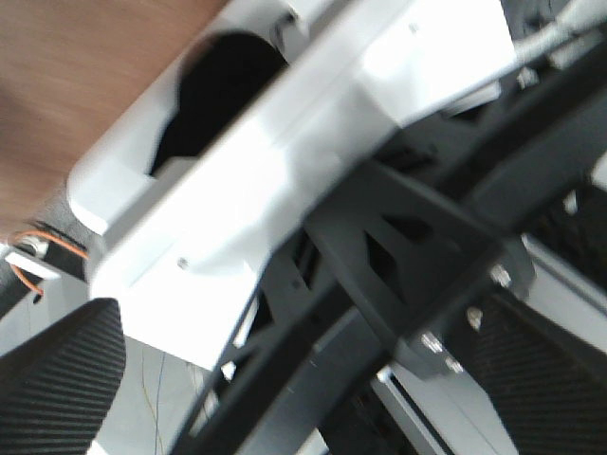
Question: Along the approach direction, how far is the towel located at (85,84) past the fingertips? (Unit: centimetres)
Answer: 4.9

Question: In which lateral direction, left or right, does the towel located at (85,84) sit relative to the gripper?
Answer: left

